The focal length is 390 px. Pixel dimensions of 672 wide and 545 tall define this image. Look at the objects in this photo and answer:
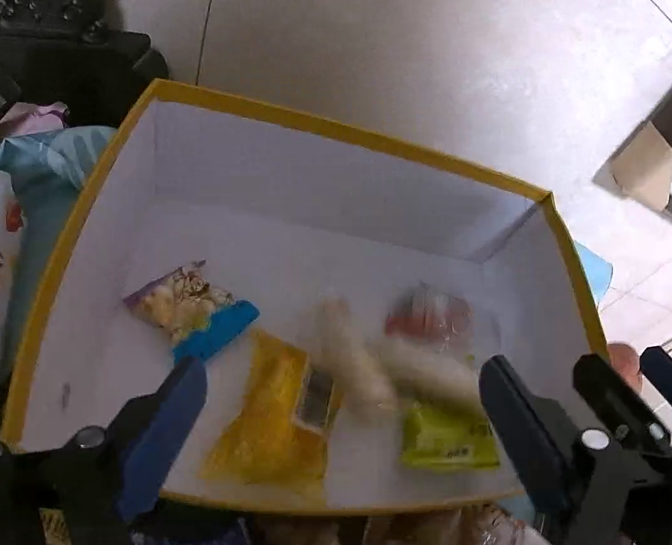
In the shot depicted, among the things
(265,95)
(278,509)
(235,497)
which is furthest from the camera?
(265,95)

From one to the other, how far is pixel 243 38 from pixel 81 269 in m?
0.259

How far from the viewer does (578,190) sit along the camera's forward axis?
1.389 ft

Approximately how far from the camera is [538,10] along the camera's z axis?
0.253 metres

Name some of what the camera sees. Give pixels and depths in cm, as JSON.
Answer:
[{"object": "yellow box", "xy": [341, 129], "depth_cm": 24.6}, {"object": "yellow packet", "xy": [278, 420], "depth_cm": 20.4}]

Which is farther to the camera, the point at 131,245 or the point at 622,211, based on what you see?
the point at 622,211

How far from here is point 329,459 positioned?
0.777 feet

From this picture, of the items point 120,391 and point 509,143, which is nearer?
point 120,391

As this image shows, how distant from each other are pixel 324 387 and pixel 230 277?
11.3 centimetres

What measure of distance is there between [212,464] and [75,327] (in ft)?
0.371

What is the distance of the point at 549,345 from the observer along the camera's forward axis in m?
0.270

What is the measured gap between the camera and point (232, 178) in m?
0.285

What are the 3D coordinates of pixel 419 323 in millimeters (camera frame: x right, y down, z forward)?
(65, 40, 300)

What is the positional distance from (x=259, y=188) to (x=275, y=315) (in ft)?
0.322

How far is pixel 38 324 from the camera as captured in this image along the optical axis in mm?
122

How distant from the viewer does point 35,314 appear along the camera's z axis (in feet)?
0.394

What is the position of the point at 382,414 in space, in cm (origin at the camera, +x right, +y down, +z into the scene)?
(3.2, 10.0, 26.1)

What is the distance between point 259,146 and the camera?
0.259 metres
